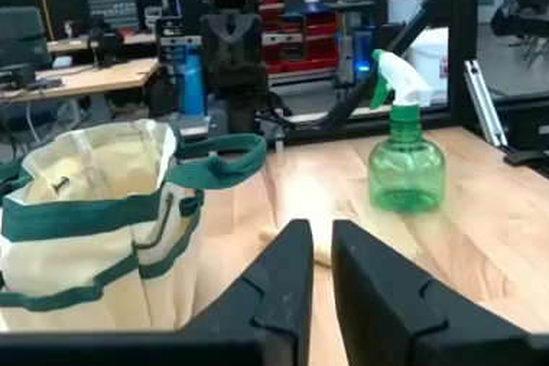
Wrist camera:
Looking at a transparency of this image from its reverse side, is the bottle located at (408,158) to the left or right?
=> left
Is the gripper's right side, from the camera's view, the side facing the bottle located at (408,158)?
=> yes
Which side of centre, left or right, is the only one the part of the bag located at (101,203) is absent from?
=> right
